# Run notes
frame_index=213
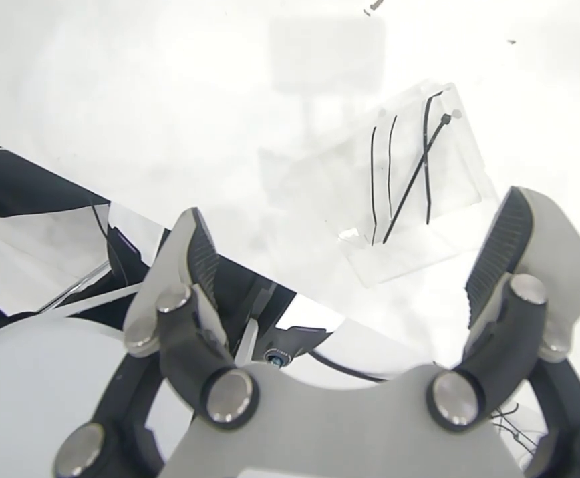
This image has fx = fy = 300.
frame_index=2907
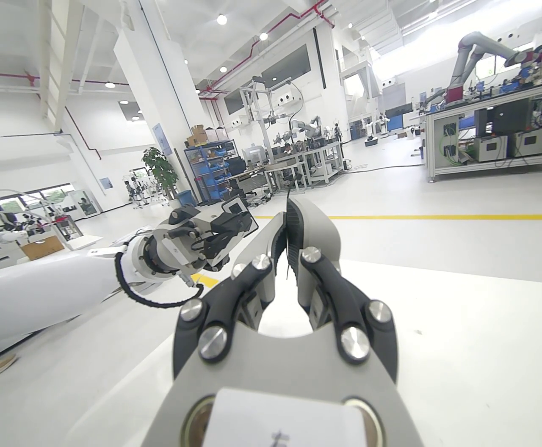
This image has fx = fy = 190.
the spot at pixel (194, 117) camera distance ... 158.9 inches
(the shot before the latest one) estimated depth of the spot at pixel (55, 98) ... 8.5 inches
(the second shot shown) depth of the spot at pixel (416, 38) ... 207.5 inches
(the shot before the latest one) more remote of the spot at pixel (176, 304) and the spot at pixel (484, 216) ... The spot at pixel (484, 216)
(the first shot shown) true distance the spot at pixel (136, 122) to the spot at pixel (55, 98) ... 2.1 inches
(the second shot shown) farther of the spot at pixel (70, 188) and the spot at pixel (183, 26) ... The spot at pixel (70, 188)
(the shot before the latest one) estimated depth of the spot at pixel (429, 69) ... 5.5 inches
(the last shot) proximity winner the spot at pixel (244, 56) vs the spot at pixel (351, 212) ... The spot at pixel (351, 212)
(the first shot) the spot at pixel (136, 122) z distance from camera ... 8.2 inches
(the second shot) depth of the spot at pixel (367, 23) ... 195.6 inches
